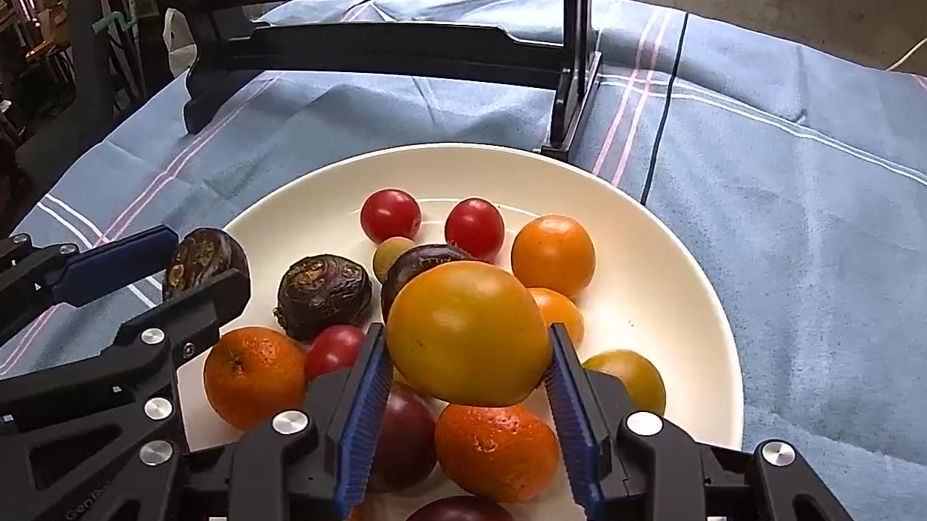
Is the yellow-orange tomato @ (466,342) less wide than 3 in?
A) Yes
B) No
A) Yes
The yellow-orange tomato @ (466,342) is where the white plate @ (692,301) needs to go. Does it have to move closer to the camera or farther from the camera?
A) closer
B) farther
A) closer
In the picture, is the white plate @ (692,301) further left or further right than the yellow-orange tomato @ (466,342)?
A) right
B) left
A) right
